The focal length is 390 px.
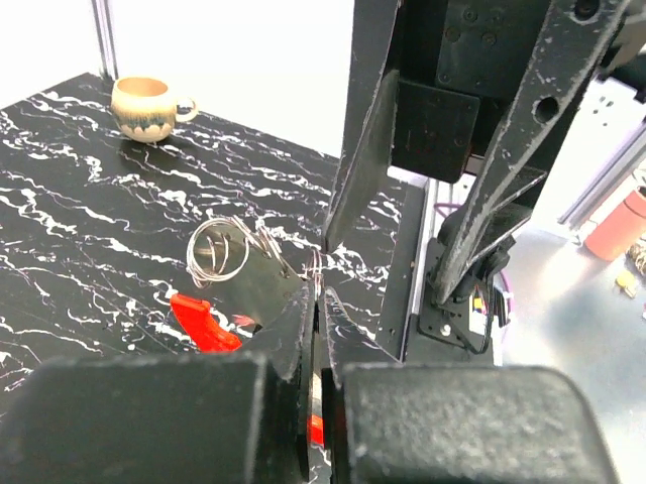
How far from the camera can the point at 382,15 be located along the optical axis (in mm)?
161

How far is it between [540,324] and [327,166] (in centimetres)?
44.8

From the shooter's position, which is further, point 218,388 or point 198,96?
point 198,96

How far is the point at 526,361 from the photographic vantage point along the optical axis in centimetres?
52.9

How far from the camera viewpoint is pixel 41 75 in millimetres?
717

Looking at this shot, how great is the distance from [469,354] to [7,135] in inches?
30.24

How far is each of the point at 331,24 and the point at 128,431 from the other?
0.754 m

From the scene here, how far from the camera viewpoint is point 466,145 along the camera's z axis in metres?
0.193

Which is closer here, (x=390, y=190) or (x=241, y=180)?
(x=241, y=180)

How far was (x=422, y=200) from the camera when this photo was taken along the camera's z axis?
29.91 inches

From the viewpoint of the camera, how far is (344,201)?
0.173m

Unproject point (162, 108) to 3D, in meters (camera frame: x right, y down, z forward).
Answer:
(-0.264, -0.223, 0.635)

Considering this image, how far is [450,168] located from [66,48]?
849 millimetres

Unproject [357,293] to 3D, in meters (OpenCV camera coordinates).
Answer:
(0.046, 0.067, 0.549)

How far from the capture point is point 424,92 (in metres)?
0.187

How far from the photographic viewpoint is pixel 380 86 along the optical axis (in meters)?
0.169

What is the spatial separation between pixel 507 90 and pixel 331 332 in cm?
13.7

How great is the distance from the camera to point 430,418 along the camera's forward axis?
0.034m

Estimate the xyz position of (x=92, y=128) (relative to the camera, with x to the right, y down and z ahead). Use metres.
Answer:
(-0.403, -0.204, 0.677)

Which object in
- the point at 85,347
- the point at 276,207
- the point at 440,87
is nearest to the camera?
the point at 440,87

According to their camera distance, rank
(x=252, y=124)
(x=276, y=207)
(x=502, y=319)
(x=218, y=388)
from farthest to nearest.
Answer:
(x=252, y=124), (x=276, y=207), (x=502, y=319), (x=218, y=388)

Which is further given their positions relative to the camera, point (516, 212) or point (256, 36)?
point (256, 36)

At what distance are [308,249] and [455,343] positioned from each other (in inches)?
9.55
